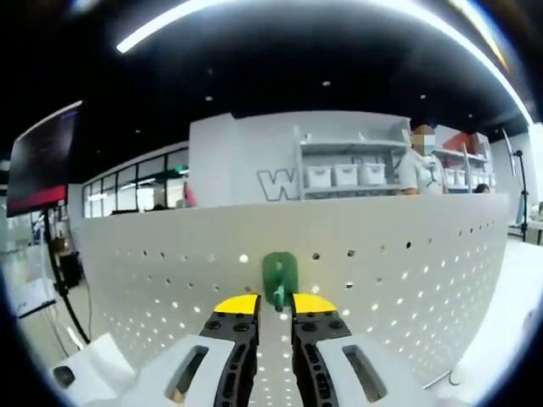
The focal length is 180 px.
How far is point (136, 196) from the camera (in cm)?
351.2
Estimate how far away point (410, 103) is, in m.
1.92
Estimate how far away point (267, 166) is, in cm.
264.5
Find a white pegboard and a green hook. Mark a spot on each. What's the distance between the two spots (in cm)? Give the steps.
White pegboard: at (407, 279), depth ~ 11.3 cm
Green hook: at (278, 277), depth ~ 11.7 cm
Difference in the image plane ~ 11.0 cm
Depth difference = 11.7 - 11.3 = 0.4 cm
Total distance = sqrt(difference in the image plane**2 + depth difference**2) = sqrt(11.0**2 + 0.4**2) = 11.0 cm
